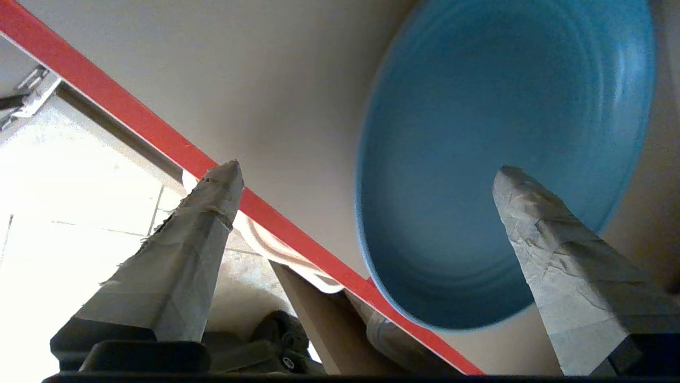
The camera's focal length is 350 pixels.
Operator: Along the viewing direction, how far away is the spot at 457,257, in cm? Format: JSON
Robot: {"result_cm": 20}
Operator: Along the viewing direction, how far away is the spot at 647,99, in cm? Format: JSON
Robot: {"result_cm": 20}
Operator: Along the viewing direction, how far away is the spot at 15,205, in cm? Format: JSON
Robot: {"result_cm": 51}
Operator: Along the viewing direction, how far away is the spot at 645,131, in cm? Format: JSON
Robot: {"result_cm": 21}
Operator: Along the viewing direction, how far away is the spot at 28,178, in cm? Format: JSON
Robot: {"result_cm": 50}
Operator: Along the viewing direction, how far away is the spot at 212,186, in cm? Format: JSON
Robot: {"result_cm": 11}
